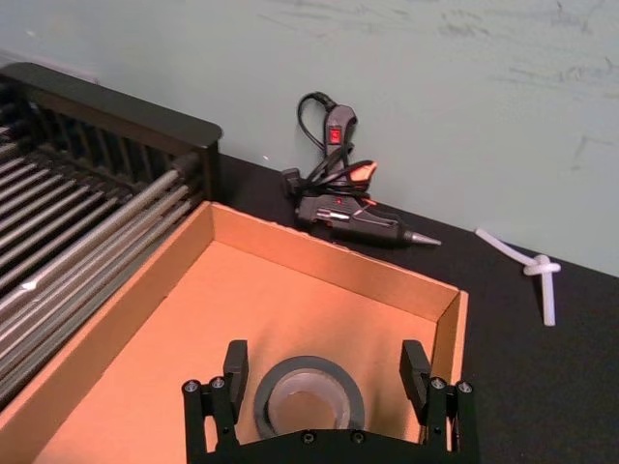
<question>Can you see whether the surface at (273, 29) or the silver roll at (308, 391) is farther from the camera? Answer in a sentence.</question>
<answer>Between the surface at (273, 29) and the silver roll at (308, 391), the one lying at greater depth is the surface at (273, 29).</answer>
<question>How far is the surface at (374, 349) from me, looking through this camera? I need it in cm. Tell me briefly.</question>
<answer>The depth of the surface at (374, 349) is 26.1 centimeters.</answer>
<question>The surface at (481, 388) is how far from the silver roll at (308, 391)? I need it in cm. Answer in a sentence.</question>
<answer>From the silver roll at (308, 391) to the surface at (481, 388) it is 11.5 centimeters.</answer>
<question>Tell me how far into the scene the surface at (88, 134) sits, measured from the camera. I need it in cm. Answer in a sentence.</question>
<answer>The distance from the camera to the surface at (88, 134) is 32.0 centimeters.</answer>
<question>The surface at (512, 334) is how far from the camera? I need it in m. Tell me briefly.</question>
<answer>The depth of the surface at (512, 334) is 0.282 meters.</answer>
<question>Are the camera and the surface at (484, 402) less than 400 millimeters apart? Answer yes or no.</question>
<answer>yes</answer>
